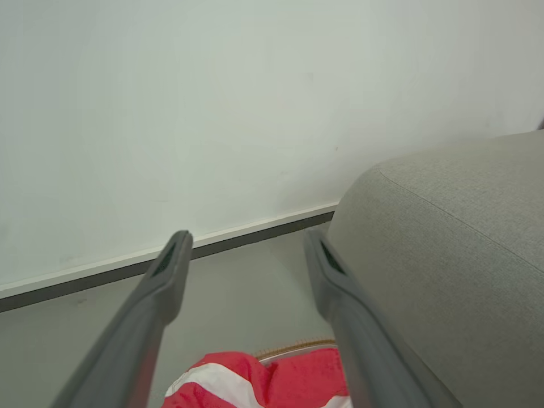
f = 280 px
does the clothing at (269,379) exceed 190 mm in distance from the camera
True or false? True.
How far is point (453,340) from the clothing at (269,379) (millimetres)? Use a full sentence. The vector from point (453,340) to the clothing at (269,379) has a length of 269 mm.
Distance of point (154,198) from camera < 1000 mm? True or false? True.
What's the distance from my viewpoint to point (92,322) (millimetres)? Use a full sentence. From the viewpoint of this photo, point (92,322) is 536 mm away.
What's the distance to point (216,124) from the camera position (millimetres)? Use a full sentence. Looking through the camera, point (216,124) is about 567 mm away.
